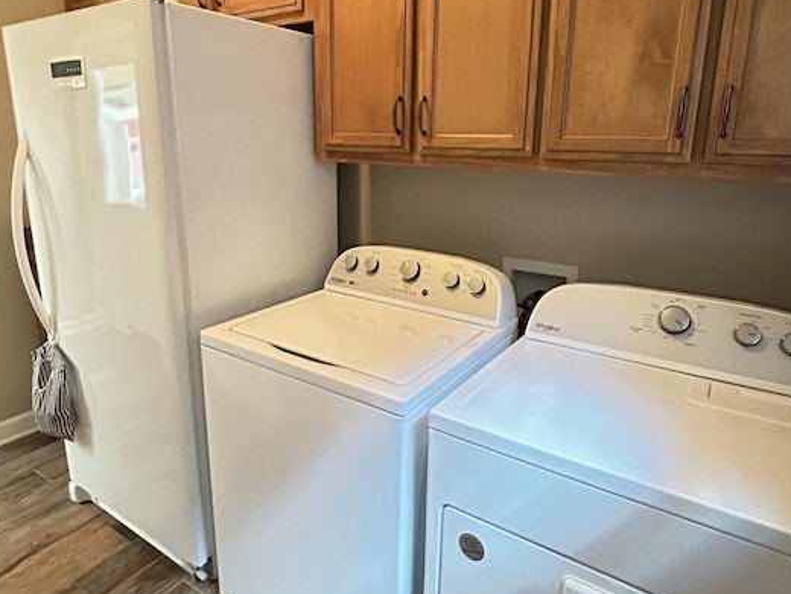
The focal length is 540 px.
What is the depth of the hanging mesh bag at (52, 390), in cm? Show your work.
Endpoints: (50, 339), (58, 440)
Physical size ≈ 35.6 cm
Size in pixels = √((58 - 50)² + (440 - 339)²) = 101 px
Depth = focal length · physical size / size in pixels = 540 · 35.6 / 101 = 190.3 cm
